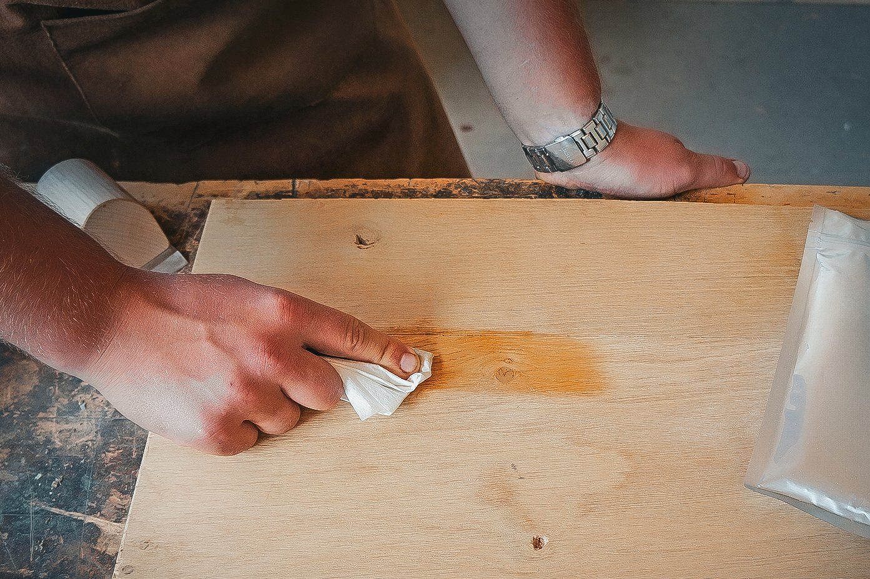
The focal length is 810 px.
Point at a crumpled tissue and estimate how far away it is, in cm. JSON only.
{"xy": [378, 384], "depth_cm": 42.9}
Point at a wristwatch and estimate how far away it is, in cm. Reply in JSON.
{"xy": [574, 145], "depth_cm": 52.2}
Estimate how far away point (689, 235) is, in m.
0.489
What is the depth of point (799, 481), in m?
0.398
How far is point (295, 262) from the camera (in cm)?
48.4
